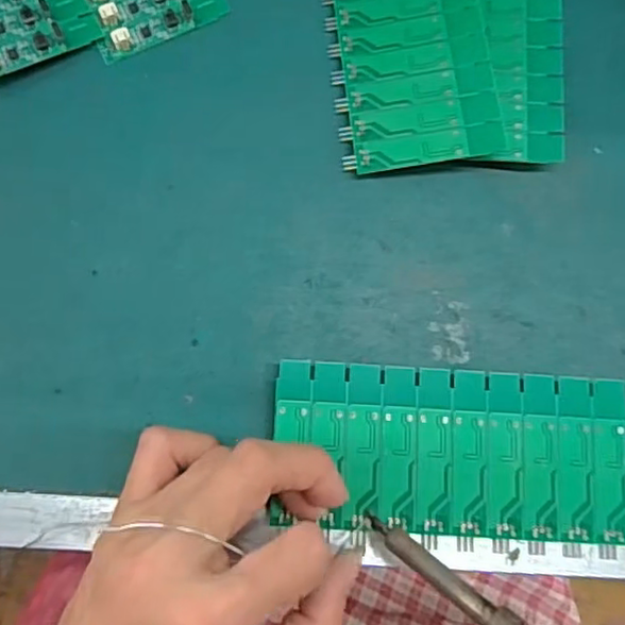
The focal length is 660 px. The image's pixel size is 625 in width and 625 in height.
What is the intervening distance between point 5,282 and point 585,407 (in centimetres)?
24.2

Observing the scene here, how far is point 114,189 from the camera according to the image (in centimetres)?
28.3

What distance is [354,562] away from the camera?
9.44 inches

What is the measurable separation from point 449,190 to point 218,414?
139 mm

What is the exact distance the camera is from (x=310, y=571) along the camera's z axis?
0.214 metres

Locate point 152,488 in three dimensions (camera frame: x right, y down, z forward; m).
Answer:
(-0.058, 0.060, 0.235)

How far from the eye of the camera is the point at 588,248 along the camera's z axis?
0.987 ft

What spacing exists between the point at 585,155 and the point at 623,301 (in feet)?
0.222

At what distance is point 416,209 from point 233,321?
9.4cm

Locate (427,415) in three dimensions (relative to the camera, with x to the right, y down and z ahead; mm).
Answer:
(44, 38, 271)

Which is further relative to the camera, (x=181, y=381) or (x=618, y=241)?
(x=618, y=241)

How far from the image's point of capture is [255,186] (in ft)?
0.950

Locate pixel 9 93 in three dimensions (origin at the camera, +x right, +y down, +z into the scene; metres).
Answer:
(-0.139, -0.101, 0.280)

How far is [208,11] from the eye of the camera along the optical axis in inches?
11.58

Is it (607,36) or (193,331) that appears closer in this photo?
(193,331)

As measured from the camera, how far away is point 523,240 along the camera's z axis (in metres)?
0.296

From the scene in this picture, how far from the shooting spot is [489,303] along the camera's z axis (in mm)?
291

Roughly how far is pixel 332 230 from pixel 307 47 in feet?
0.291

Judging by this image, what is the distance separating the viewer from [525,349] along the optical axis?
0.954 feet

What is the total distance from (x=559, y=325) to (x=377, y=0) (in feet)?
0.546

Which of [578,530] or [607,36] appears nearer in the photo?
[578,530]
